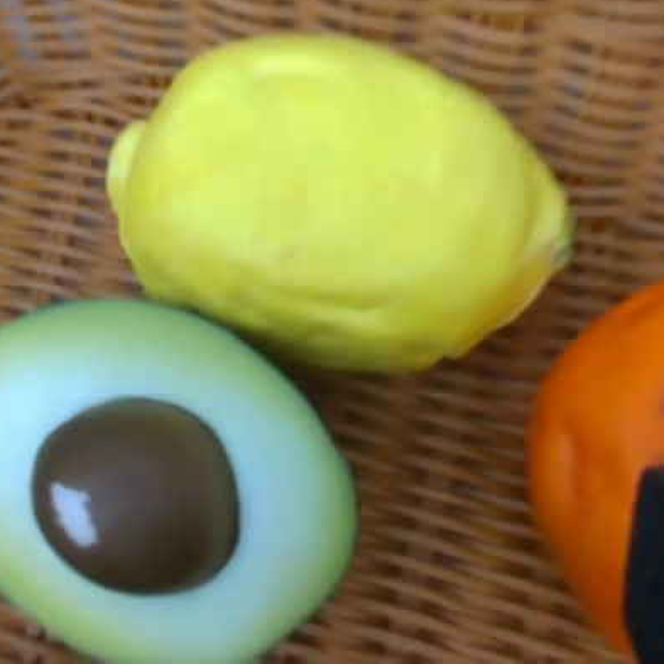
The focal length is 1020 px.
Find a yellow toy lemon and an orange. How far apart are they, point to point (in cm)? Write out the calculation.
Yellow toy lemon: at (321, 195), depth ≈ 17.1 cm
Orange: at (644, 392), depth ≈ 17.1 cm
Difference in the image plane ≈ 6.3 cm
Depth difference = 17.1 - 17.1 = 0.0 cm
Straight-line distance = √(difference in the image plane² + depth difference²) = √(6.3² + 0.0²) = 6.3 cm
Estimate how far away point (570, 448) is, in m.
0.176
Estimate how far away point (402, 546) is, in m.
0.211
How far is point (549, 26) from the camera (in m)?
0.199
